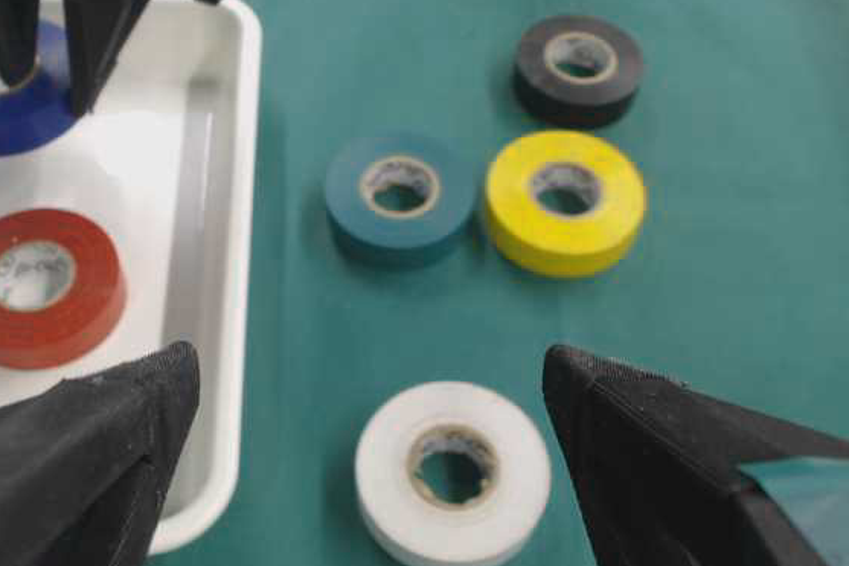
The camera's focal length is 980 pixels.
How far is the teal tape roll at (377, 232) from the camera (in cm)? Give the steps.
Physical size ≈ 7.0 cm
Edge pixels: (326, 199), (474, 199)
Size in the image = 474 − 326 = 148 px
Depth = focal length × physical size / size in the image = 980 × 7.0 / 148 = 46.4 cm
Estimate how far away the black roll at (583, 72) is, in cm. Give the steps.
Physical size ≈ 6.5 cm
Edge pixels: (515, 65), (641, 79)
Size in the image = √((641 − 515)² + (79 − 65)²) = 127 px
Depth = focal length × physical size / size in the image = 980 × 6.5 / 127 = 50.2 cm
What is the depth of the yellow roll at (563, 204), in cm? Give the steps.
Physical size ≈ 7.4 cm
Edge pixels: (488, 204), (645, 204)
Size in the image = 645 − 488 = 157 px
Depth = focal length × physical size / size in the image = 980 × 7.4 / 157 = 46.2 cm
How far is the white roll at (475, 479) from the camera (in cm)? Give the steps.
Physical size ≈ 7.6 cm
Edge pixels: (357, 479), (549, 479)
Size in the image = 549 − 357 = 192 px
Depth = focal length × physical size / size in the image = 980 × 7.6 / 192 = 38.8 cm
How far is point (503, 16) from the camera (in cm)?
56.2
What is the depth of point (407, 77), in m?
0.534
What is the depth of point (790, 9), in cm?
57.0
